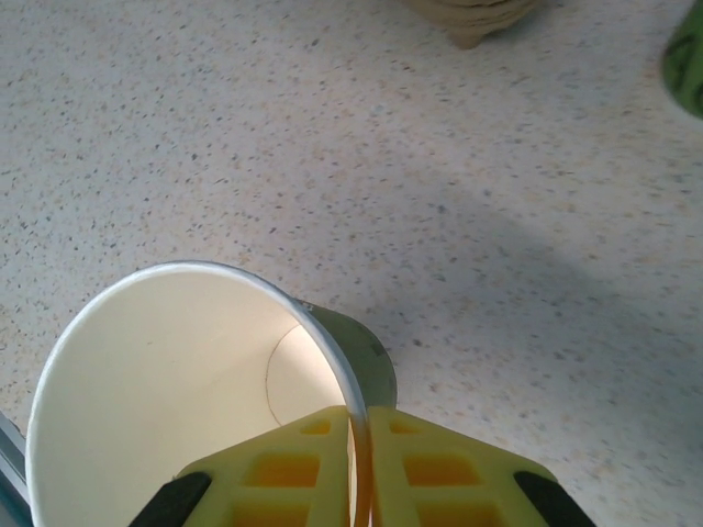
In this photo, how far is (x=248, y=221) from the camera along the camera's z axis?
0.834 feet

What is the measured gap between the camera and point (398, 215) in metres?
0.242

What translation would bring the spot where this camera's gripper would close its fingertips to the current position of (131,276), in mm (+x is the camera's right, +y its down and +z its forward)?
(-54, -33, 9)

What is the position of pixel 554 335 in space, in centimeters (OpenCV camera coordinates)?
(10.2, 3.4, 21.8)

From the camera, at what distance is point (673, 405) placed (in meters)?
0.204

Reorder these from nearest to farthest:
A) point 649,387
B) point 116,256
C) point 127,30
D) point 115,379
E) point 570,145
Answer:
point 115,379 → point 649,387 → point 570,145 → point 116,256 → point 127,30

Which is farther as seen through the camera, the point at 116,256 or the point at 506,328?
the point at 116,256

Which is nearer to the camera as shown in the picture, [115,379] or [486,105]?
[115,379]

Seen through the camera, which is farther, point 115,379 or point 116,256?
point 116,256

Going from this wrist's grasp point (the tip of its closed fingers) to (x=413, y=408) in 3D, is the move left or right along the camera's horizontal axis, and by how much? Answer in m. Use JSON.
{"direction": "right", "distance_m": 0.030}

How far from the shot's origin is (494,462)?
0.065 meters

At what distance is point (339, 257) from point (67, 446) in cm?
15.7

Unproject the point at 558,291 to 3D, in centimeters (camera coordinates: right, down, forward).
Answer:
(10.6, 1.2, 22.2)

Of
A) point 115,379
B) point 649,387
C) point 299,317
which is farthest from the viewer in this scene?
point 649,387

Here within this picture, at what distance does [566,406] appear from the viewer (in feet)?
0.691

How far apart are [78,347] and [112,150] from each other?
0.214 meters

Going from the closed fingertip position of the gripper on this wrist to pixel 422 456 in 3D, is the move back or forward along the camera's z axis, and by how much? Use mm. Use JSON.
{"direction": "back", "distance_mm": 24}

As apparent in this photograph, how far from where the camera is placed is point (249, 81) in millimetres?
273

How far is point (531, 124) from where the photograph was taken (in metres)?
0.241

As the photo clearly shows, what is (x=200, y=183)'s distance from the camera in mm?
264

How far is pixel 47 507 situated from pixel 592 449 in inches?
8.56

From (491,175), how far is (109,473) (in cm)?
21.7

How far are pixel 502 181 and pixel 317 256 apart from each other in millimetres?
110

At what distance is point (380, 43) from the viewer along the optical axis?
0.867ft

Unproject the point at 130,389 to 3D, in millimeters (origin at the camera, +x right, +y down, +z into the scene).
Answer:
(-66, 36, 126)

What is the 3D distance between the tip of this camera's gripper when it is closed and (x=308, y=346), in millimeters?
93
